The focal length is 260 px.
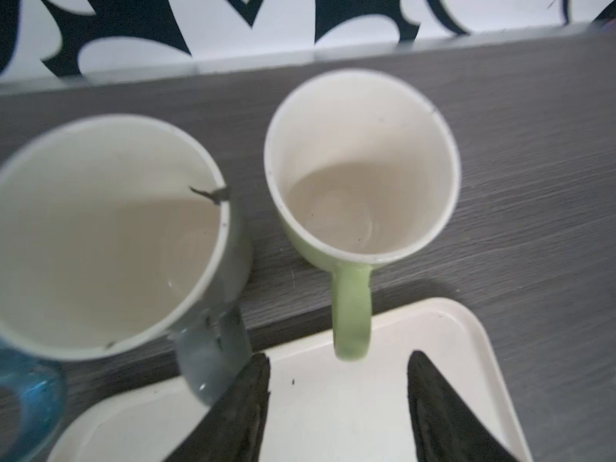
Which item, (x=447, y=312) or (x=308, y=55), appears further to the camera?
(x=308, y=55)

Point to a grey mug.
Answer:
[97, 232]

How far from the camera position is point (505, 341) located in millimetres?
185

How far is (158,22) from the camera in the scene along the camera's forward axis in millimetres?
233

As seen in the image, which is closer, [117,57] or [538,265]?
[538,265]

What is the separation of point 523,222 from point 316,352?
0.675 feet

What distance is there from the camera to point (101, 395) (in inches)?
6.79

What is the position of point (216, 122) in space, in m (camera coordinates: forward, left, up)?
(0.231, 0.078, 0.089)

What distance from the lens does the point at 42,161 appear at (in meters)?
0.103

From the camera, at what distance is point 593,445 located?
0.168 meters

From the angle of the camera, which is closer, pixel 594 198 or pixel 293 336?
pixel 293 336

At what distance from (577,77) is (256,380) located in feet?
1.396

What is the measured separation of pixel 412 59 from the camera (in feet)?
0.855

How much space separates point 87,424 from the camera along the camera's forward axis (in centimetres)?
16.4

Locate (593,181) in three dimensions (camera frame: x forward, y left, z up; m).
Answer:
(0.224, -0.281, 0.045)

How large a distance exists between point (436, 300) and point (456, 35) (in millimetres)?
307

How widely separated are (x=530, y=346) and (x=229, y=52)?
36.3 cm

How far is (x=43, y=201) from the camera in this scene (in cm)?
10.6
